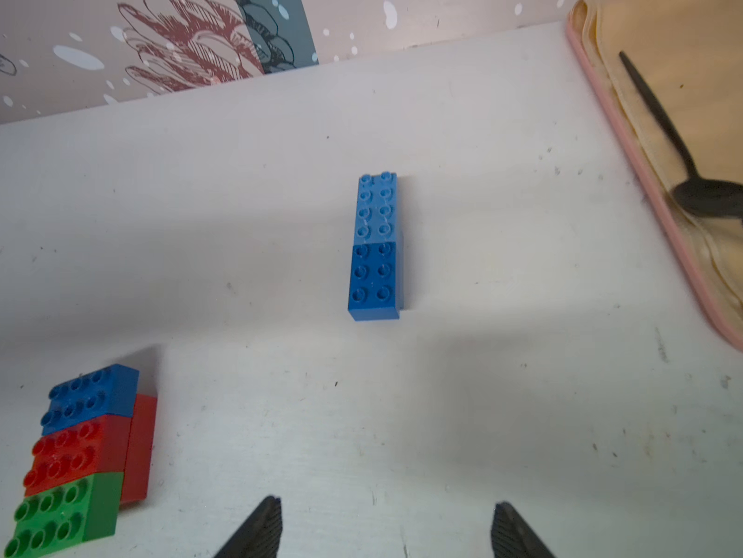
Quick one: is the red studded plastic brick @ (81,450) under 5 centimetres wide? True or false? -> true
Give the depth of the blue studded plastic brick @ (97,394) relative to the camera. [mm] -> Maybe 198 millimetres.
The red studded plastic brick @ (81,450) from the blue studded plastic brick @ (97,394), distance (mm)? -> It comes to 30 millimetres.
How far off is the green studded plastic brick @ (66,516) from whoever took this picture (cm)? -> The camera is 16.9 centimetres from the green studded plastic brick @ (66,516).
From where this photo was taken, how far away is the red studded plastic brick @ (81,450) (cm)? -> Roughly 18.6 centimetres from the viewpoint.
